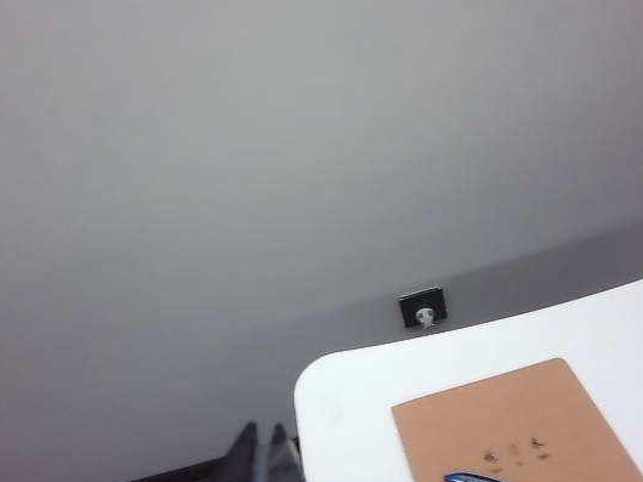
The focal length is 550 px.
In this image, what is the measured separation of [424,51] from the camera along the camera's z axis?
0.782 meters

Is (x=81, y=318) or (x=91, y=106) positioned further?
(x=81, y=318)

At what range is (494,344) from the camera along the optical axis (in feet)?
1.965

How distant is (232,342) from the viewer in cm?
108.6

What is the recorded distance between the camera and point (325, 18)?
0.736 metres

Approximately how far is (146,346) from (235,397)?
24.2 cm

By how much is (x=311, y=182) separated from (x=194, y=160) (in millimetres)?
186

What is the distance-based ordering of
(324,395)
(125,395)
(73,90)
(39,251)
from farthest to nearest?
(125,395) > (39,251) > (73,90) > (324,395)

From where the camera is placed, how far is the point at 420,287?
1062 millimetres

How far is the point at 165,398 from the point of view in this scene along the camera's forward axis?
116.0cm

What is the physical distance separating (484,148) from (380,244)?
241 millimetres

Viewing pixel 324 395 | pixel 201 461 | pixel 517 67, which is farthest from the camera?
pixel 201 461

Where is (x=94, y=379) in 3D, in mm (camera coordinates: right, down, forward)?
(-447, 271, 1091)

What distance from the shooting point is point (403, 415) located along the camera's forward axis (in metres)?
0.558

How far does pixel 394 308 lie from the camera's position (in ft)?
3.579

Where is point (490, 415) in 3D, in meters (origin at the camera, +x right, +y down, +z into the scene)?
(0.161, 0.166, 0.534)

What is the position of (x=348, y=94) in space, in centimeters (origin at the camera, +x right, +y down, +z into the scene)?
(4.0, -21.6, 80.4)

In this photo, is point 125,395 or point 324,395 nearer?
point 324,395

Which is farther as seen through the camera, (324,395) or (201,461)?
(201,461)

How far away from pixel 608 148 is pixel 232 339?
755 mm

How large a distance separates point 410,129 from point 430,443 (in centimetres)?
49.0

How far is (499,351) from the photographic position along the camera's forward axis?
58.9cm

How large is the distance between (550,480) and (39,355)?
2.976ft
